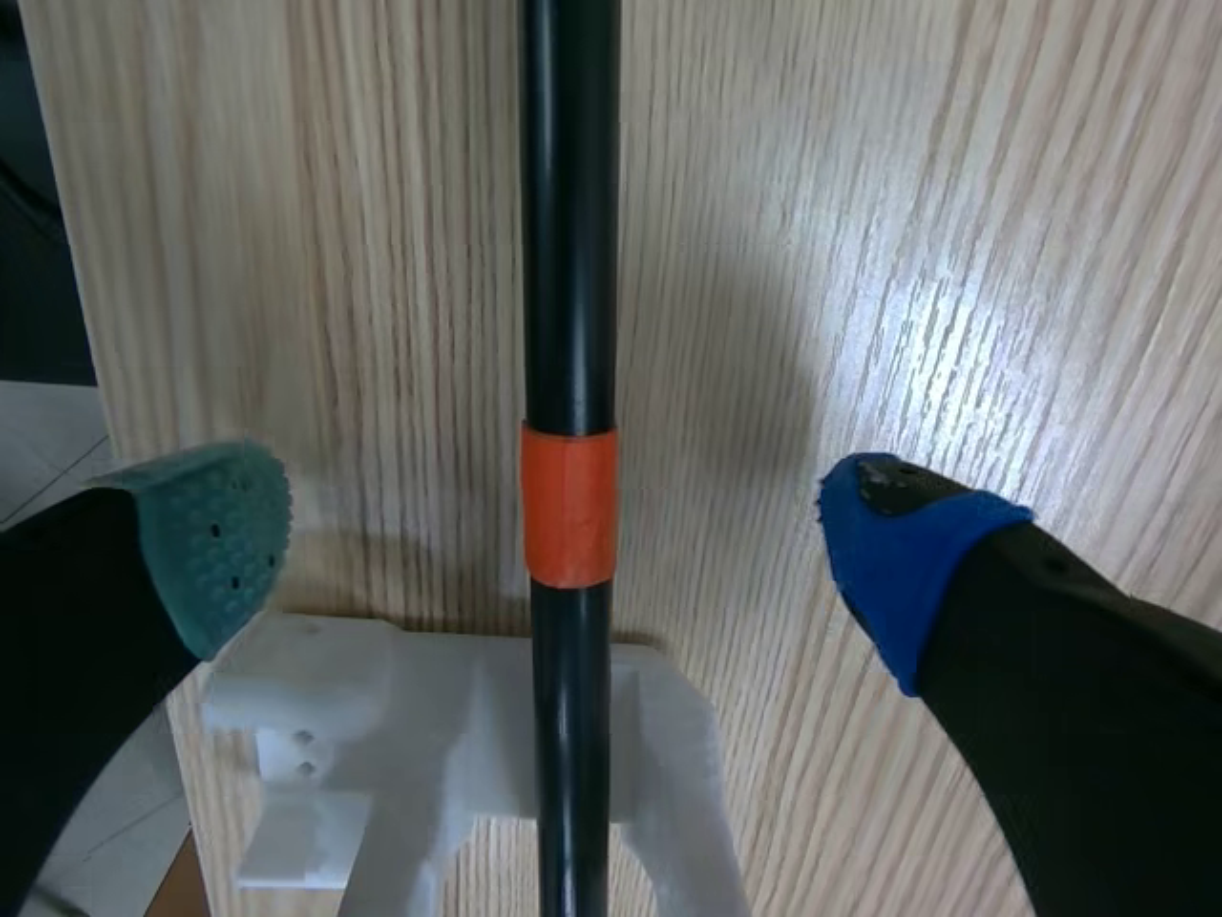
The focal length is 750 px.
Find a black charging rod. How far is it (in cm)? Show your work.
Location: (569, 230)
Edges: (522, 458), (615, 458)
Apparent size = 615 - 522 = 93 px
Actual size ≈ 1.2 cm
Depth = focal length · actual size / apparent size = 750 · 1.2 / 93 = 9.7 cm
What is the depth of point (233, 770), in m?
0.15
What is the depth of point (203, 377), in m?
0.12
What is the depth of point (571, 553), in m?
0.10
